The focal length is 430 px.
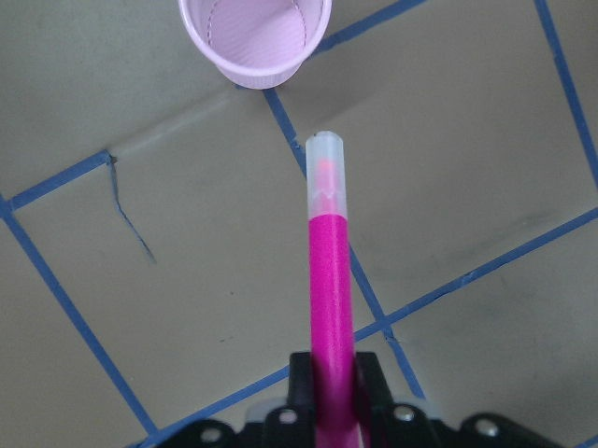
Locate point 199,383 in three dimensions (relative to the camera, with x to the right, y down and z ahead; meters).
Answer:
(-0.095, 0.149, 0.405)

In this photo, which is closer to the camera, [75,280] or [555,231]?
[75,280]

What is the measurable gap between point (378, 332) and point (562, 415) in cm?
22.4

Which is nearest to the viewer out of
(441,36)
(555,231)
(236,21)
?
(236,21)

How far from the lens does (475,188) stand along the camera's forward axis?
392 mm

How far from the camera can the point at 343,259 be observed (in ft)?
0.528

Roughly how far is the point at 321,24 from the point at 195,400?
341 millimetres

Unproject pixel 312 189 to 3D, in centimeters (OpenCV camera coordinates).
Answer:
(0.5, -1.4, 17.3)

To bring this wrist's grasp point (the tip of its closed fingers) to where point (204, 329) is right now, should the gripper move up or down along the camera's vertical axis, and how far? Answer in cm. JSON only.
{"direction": "down", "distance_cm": 3.8}

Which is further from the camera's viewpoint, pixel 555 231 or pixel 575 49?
pixel 555 231

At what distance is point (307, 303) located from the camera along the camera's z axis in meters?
0.399

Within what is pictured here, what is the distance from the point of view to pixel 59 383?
0.393m

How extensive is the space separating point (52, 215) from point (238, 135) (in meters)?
0.169

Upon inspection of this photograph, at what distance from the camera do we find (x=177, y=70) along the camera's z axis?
1.148ft

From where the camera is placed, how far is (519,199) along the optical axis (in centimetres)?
39.8

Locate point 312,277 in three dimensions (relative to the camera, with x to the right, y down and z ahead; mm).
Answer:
(4, 20, 161)

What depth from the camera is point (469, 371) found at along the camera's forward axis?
1.407 feet

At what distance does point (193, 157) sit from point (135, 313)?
0.488 feet

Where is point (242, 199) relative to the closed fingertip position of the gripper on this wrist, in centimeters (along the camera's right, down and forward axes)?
(-6.2, -7.9, 21.5)

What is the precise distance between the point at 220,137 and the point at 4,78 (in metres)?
0.174

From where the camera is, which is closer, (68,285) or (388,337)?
(68,285)

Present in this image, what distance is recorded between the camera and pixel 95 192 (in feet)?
1.191

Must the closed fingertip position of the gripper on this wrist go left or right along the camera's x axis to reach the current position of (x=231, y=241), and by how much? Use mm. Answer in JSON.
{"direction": "left", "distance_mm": 73}

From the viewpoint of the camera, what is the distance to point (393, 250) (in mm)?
397

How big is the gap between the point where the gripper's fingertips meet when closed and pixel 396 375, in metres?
0.289

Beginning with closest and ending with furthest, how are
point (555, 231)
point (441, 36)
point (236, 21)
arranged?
1. point (236, 21)
2. point (441, 36)
3. point (555, 231)

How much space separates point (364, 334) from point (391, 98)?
216mm
